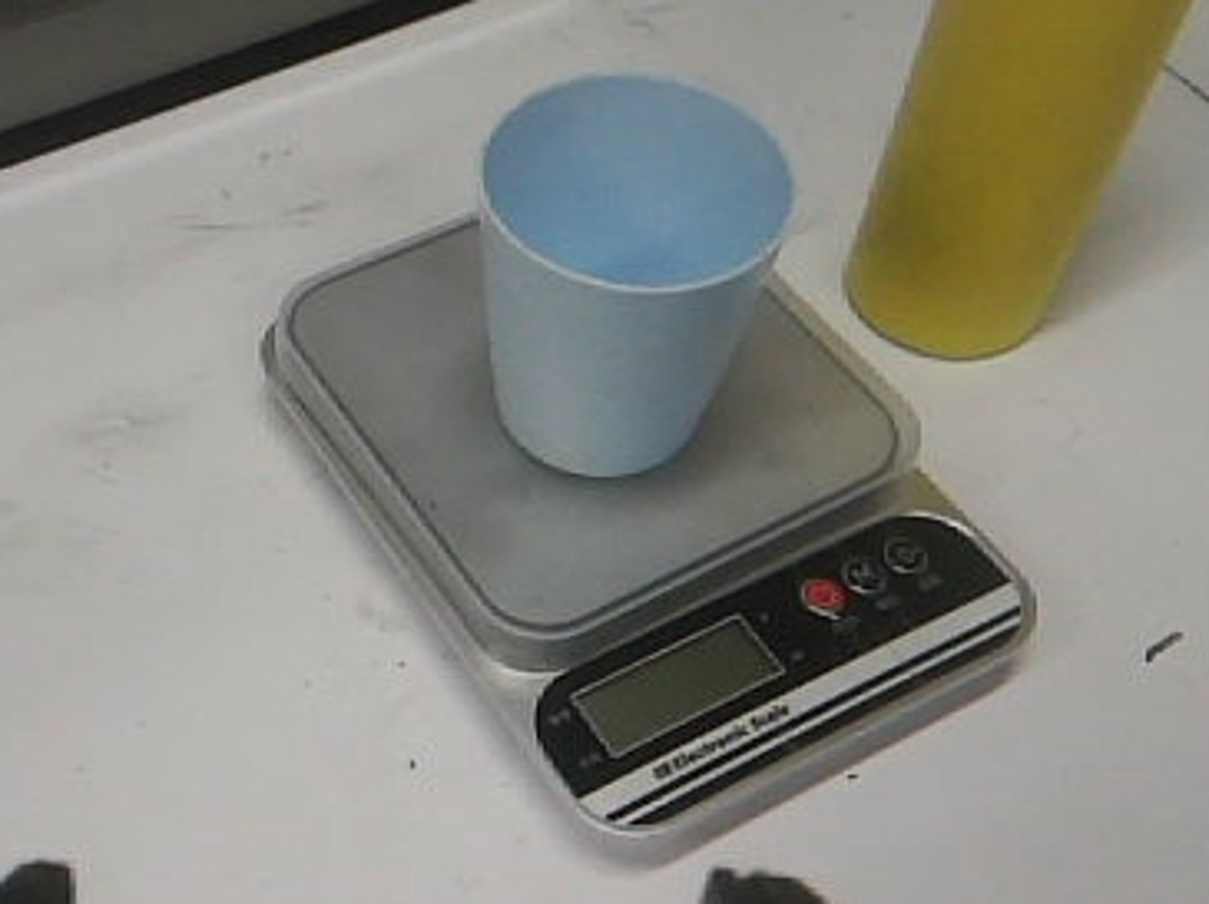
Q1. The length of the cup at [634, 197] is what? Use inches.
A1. about 3.9 in

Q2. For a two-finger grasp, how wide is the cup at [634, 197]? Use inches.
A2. about 2.6 in

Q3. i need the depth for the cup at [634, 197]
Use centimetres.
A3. about 42.1 cm

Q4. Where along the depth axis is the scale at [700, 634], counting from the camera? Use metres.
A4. about 0.429 m

